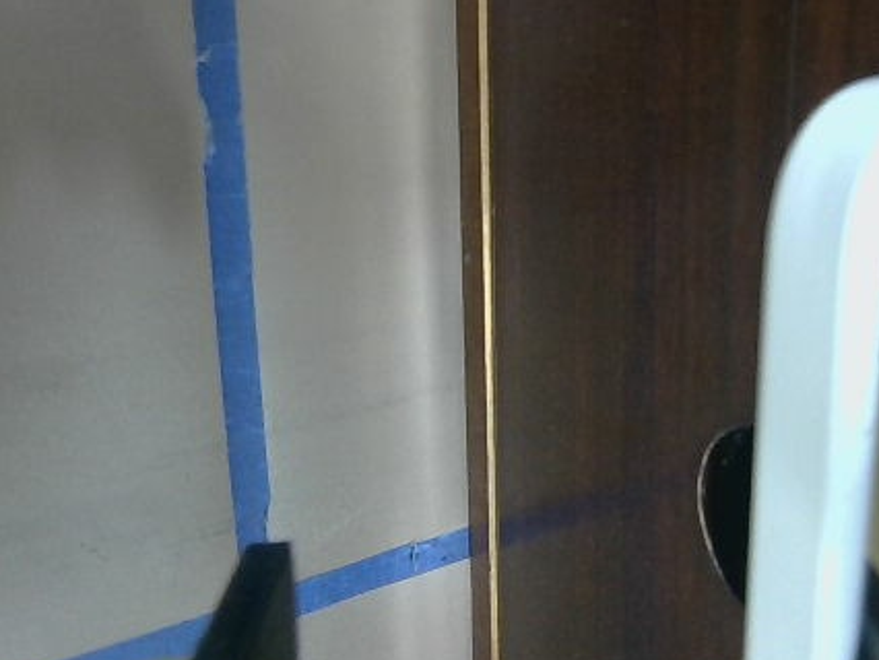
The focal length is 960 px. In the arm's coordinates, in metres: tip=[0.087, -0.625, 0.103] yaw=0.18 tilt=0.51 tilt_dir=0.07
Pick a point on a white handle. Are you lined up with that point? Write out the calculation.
White handle: at (853, 168)
Going straight down, the gripper lands at: (316, 392)
Offset right in the image: about 0.010 m
Offset up in the image: about 0.070 m
Image right, in the arm's axes = (cos(yaw), sin(yaw)) = (cos(0.18), sin(0.18)) = (0.984, 0.179)
Image up, in the arm's axes = (-sin(yaw), cos(yaw)) = (-0.179, 0.984)
Move = offset right * image right + offset up * image up = 0.010 * (0.984, 0.179) + 0.070 * (-0.179, 0.984) = (-0.003, 0.071) m
Goal = tip + move = (0.087, -0.625) + (-0.003, 0.071) = (0.084, -0.554) m
Length of the move = sqrt((-0.003)^2 + 0.071^2) = 0.071 m
Lined up (within 0.02 m)? 0.071 >= 0.02, so no
